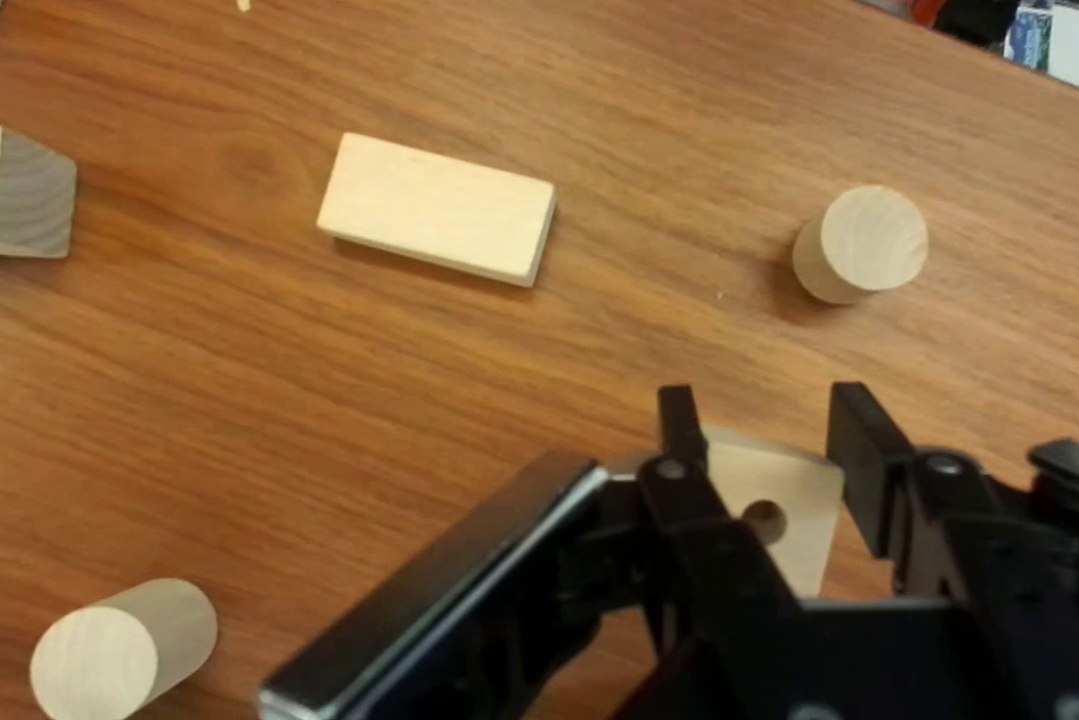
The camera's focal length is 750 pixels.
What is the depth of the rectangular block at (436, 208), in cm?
20.4
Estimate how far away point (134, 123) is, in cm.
22.2
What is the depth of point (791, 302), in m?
0.23
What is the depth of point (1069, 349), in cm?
22.8
